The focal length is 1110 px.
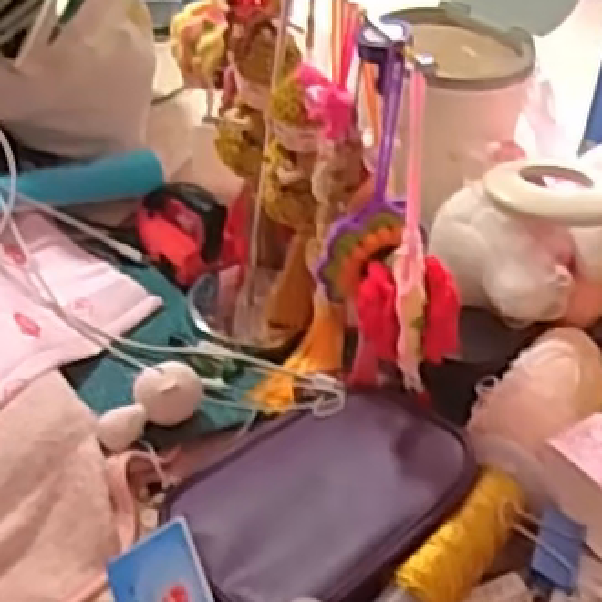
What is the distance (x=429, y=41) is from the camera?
2.977 ft

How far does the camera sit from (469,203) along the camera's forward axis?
0.761 metres

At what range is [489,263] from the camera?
2.445 ft

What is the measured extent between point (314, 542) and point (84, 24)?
1.507 ft

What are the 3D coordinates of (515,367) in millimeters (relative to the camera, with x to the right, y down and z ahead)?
(135, 41, 724)

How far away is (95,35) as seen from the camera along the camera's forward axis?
2.915ft

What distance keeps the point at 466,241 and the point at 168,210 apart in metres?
0.270

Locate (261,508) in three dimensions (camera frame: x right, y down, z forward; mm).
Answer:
(-24, 121, 670)

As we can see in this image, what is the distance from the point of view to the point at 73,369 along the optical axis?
2.488 feet

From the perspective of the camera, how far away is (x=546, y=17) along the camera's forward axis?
84.5 cm

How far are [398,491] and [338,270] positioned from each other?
0.438ft

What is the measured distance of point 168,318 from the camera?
830 millimetres

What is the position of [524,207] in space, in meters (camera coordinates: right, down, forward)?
(0.145, -0.062, 0.737)

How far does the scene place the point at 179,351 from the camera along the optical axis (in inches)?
30.97

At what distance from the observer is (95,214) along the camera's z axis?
2.984 feet

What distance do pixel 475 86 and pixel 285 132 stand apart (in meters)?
0.192
